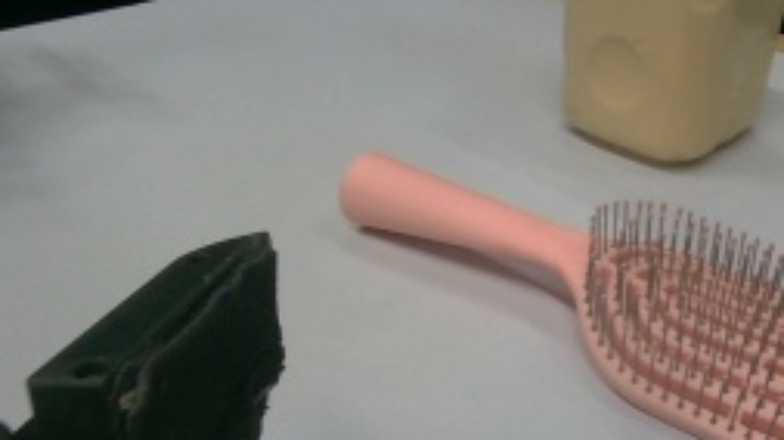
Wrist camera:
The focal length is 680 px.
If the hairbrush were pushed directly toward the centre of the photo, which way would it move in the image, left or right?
left
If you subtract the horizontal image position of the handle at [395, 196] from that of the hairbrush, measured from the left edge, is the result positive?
yes
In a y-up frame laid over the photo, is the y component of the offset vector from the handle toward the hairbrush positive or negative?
negative
